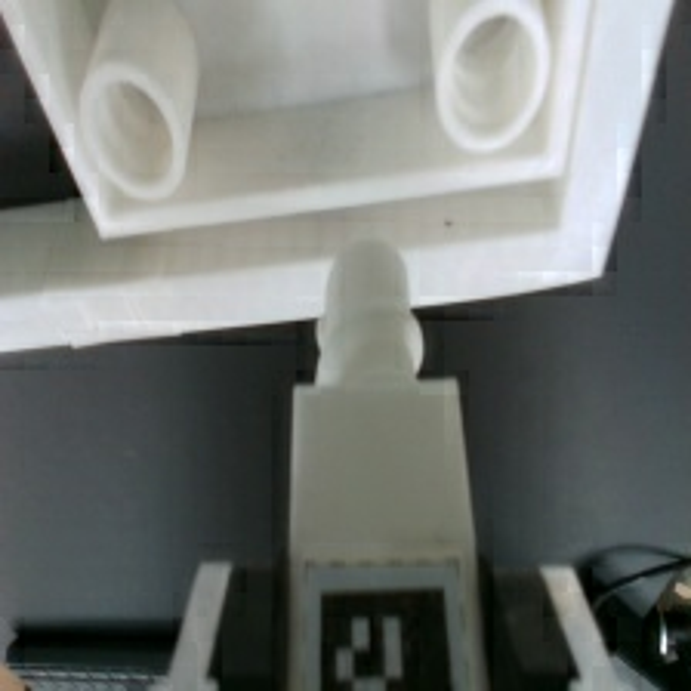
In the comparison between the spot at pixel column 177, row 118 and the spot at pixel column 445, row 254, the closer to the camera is the spot at pixel column 177, row 118.
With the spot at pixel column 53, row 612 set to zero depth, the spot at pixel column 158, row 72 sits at -0.310m.
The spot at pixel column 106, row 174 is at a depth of 0.169m.
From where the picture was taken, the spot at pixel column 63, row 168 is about 0.207m away.
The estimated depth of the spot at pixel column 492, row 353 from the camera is 0.264m.
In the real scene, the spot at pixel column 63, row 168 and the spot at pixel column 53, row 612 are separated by 0.358m, point to point.
